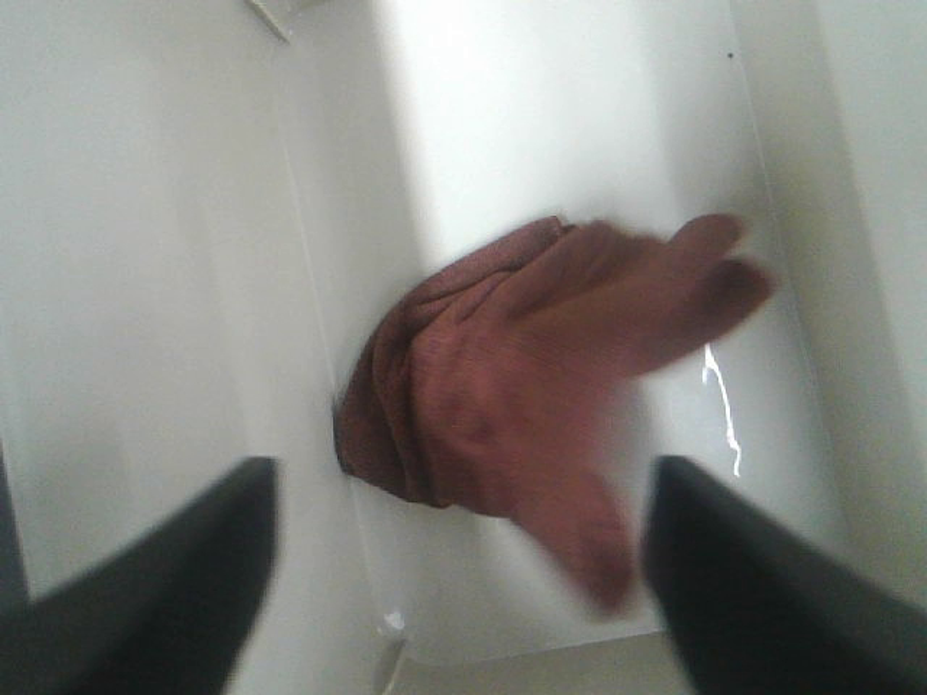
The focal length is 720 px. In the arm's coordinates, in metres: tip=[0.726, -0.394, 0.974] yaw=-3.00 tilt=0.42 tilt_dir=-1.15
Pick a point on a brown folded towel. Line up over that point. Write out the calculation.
Brown folded towel: pixel (493, 393)
Spot straight below the gripper: (509, 413)
Offset right in the image ≈ -0.008 m
Offset up in the image ≈ 0.009 m
Image right, in the arm's axes = (cos(yaw), sin(yaw)) = (cos(-3.00), sin(-3.00)) = (-0.990, -0.141)
Image up, in the arm's axes = (-sin(yaw), cos(yaw)) = (0.141, -0.990)
Move = offset right × image right + offset up × image up = -0.008 × (-0.990, -0.141) + 0.009 × (0.141, -0.990) = (0.009, -0.008) m
Goal = tip + move = (0.726, -0.394) + (0.009, -0.008) = (0.735, -0.402) m
Distance to move = √(0.009² + (-0.008)²) = 0.012 m
Lined up already (within 0.02 m)? 0.012 < 0.02, so yes
